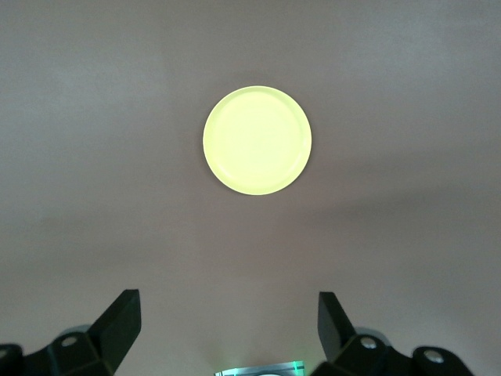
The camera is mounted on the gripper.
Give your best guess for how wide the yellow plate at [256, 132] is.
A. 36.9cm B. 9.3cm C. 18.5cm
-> C.
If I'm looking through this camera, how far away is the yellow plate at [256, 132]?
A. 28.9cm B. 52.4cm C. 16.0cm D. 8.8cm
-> B.
